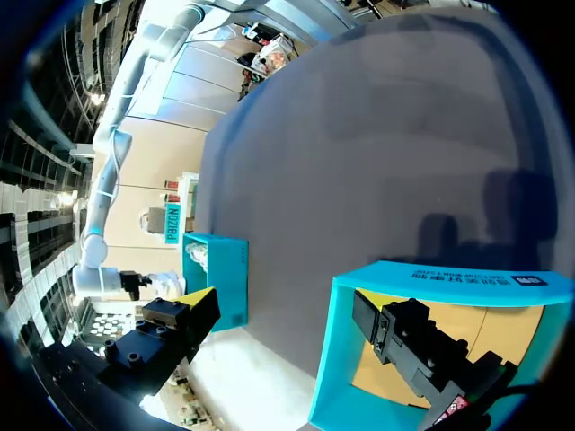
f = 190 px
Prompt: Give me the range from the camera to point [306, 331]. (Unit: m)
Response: 0.396 meters.

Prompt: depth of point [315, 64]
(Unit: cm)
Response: 42.1 centimeters from the camera.

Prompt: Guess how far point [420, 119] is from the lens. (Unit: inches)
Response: Roughly 9.3 inches.

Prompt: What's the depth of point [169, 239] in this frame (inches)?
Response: Estimated at 64.5 inches.

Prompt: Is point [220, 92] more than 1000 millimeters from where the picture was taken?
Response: yes

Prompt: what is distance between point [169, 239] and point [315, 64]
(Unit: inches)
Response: It comes to 73.5 inches.

